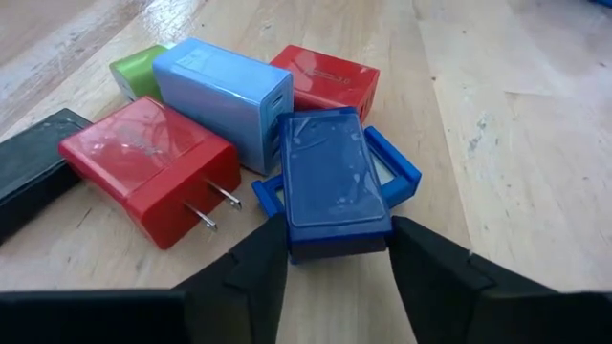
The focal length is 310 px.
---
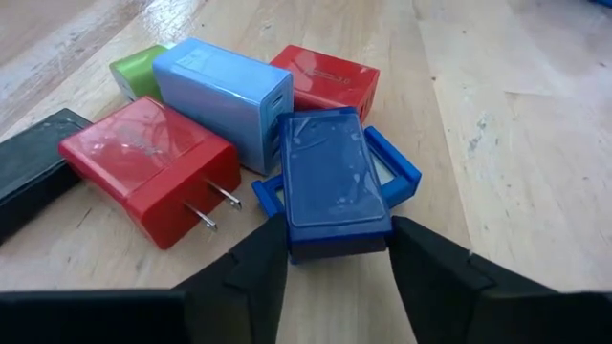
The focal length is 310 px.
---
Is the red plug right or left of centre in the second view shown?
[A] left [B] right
A
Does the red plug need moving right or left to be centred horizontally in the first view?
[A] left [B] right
B
